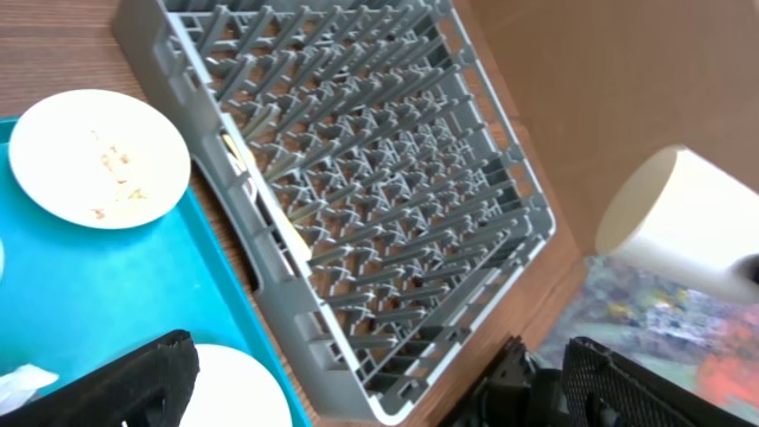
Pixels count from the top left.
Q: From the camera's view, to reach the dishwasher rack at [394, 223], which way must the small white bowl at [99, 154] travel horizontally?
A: right
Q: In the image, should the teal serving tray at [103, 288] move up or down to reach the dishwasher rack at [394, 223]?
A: up
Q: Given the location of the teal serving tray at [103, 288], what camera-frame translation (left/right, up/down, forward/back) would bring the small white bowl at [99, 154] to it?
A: right: 0.017 meters; down: 0.116 meters; back: 0.017 meters
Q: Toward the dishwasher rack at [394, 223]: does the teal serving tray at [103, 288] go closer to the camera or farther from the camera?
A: farther
